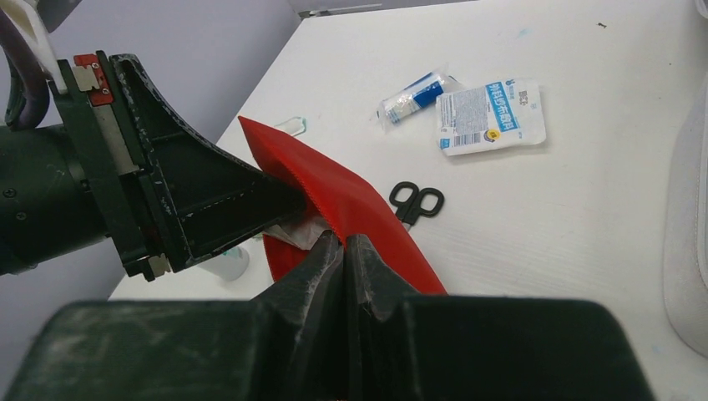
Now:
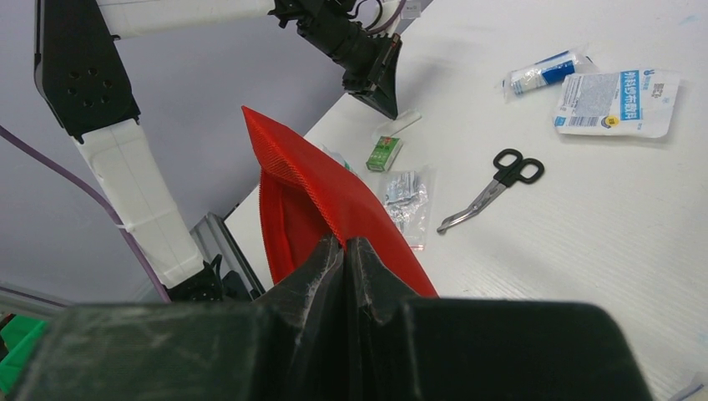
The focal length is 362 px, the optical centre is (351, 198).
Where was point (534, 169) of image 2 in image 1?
[434, 199]
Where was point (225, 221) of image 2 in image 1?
hidden
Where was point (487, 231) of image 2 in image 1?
hidden
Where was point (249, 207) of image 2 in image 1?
hidden
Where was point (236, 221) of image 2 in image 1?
hidden
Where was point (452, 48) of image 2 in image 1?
[317, 88]
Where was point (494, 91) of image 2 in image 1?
[371, 123]
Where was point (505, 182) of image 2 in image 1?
[408, 220]
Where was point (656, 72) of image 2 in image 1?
[516, 81]
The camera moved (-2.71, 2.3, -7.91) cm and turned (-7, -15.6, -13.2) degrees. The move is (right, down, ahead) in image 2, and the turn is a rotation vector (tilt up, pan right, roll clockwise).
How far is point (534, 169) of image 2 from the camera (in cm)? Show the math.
Same point in image 1: (434, 199)
Lens distortion: small
With the camera's turn undone = (434, 199) rotated by (7, 15.6, 13.2) degrees = (550, 186)
Disparity in y = 186 - 169 = 17 px
Pixels from centre = 186 - 198 = -12 px
Depth = (focal length * move down - pixels from centre * move ahead) / disparity = (362 * 2.3 - (-12) * (-7.91)) / 17 = (832.6 - 94.92) / 17 = 737.68 / 17 = 43.4 cm
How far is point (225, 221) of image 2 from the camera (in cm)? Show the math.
Same point in image 1: hidden, so can't triangulate
Depth ~ 70.5 cm
